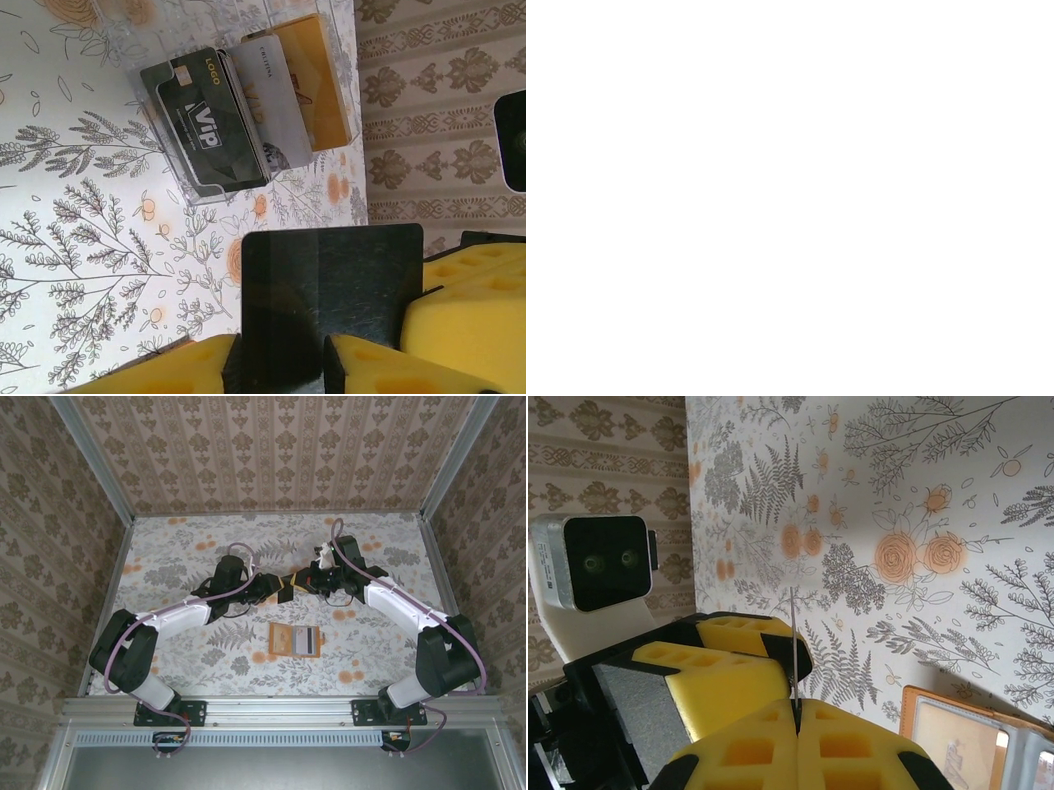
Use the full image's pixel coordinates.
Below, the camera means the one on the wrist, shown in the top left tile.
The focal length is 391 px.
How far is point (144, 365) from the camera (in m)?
0.073
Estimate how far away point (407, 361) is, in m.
0.074
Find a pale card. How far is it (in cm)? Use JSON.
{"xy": [274, 99], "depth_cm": 24.7}
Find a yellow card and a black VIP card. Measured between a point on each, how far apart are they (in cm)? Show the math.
Yellow card: pixel (319, 79), depth ~ 25.5 cm
Black VIP card: pixel (209, 118), depth ~ 24.4 cm
Gap in the image plane ~ 7.6 cm
Depth gap = 25.5 - 24.4 = 1.1 cm
Total distance = sqrt(gap in the image plane**2 + depth gap**2) = sqrt(7.6**2 + 1.1**2) = 7.7 cm
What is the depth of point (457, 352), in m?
0.099
